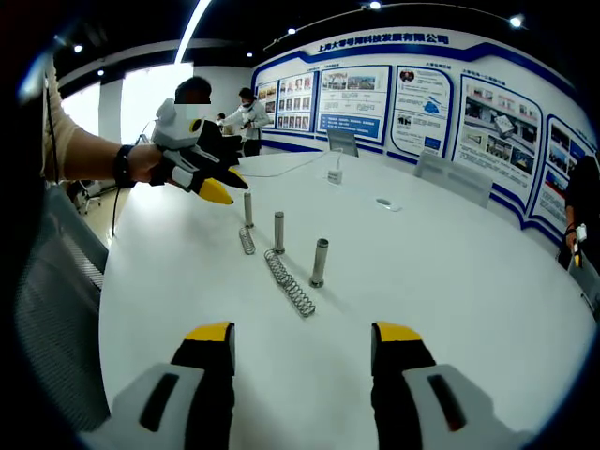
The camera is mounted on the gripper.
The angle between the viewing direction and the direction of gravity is 61°.
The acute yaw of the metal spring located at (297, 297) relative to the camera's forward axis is 31°.
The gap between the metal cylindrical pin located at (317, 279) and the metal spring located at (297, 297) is 1.7 cm.
